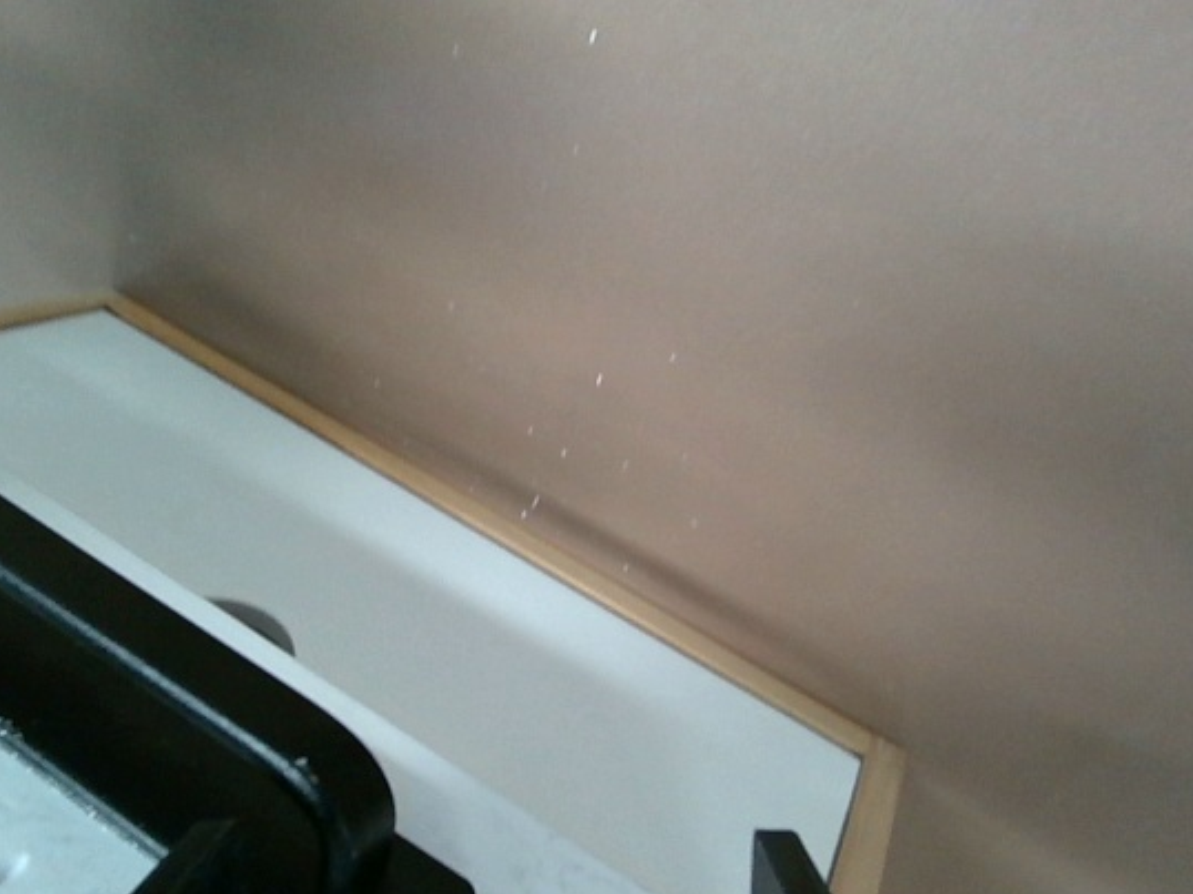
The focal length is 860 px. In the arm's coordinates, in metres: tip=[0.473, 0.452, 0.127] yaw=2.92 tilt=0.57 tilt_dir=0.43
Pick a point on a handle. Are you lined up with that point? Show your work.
Handle: pixel (94, 664)
Spot straight below the gripper: (507, 846)
Gap right in the picture: about -0.061 m
Gap up in the picture: about 0.043 m
Picture right, in the arm's axes = (cos(yaw), sin(yaw)) = (cos(2.92), sin(2.92)) = (-0.976, 0.220)
Picture up, in the arm's axes = (-sin(yaw), cos(yaw)) = (-0.220, -0.976)
Move = gap right * picture right + gap up * picture up = -0.061 * (-0.976, 0.220) + 0.043 * (-0.220, -0.976) = (0.050, -0.055) m
Goal = tip + move = (0.473, 0.452) + (0.050, -0.055) = (0.523, 0.397) m
Distance to move = sqrt(0.050^2 + (-0.055)^2) = 0.074 m
Lined up (within 0.02 m)? 0.074 >= 0.02, so no
